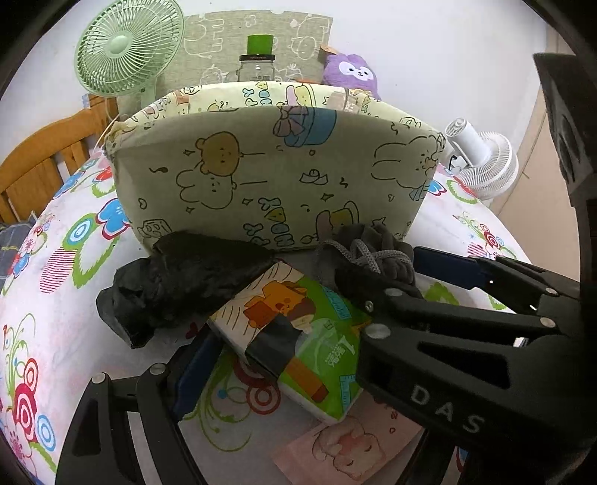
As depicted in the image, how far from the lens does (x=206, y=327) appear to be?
9.8 centimetres

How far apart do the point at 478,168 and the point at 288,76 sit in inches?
24.79

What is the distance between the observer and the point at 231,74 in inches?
16.12

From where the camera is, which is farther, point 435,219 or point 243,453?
point 435,219

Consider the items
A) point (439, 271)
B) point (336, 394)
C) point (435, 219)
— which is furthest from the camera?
point (435, 219)

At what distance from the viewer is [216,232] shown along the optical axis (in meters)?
0.127

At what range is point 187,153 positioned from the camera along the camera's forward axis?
8.4 cm

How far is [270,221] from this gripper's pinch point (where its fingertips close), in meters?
0.060

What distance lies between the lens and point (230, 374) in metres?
0.105

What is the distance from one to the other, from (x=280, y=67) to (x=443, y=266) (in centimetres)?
58.7

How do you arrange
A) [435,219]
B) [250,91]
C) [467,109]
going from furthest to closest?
[467,109]
[435,219]
[250,91]

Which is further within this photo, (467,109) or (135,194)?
(467,109)

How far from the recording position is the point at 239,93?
0.579ft

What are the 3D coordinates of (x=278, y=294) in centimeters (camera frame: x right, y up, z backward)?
(-1.0, -1.6, -10.8)

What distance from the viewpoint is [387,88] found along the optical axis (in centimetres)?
49.9

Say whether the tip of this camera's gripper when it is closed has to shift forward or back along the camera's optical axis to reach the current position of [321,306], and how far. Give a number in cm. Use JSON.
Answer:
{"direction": "back", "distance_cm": 2.7}

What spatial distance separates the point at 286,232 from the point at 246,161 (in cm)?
5.5

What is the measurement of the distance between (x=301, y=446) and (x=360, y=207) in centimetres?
13.7

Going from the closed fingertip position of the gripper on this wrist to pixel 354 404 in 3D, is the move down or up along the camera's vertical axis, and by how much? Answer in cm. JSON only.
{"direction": "down", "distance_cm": 3.3}

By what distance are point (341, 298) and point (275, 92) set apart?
0.684ft

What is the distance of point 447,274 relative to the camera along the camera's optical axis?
0.126 metres

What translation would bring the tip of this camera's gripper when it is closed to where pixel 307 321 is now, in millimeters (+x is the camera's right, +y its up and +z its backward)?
(3, 8, 33)

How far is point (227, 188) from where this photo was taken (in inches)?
4.21

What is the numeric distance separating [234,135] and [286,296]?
0.077m

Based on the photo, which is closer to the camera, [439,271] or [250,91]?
[439,271]

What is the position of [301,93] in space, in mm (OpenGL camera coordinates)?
(1, 172, -192)

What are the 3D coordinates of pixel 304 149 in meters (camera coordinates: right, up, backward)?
(0.002, 0.053, -0.101)
